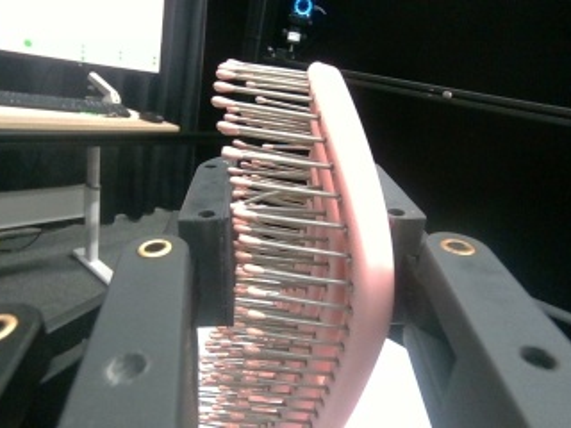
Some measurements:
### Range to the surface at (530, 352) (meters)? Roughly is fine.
Close to 0.06 m.

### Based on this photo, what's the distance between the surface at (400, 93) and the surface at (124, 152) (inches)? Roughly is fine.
About 62 in apart.

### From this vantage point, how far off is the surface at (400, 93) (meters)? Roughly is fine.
The depth is 1.15 m.

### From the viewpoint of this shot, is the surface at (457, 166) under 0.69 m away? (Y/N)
N

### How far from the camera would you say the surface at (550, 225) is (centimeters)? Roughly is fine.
It's about 98 cm away.

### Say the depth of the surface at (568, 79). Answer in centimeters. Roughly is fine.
It's roughly 93 cm from the lens.

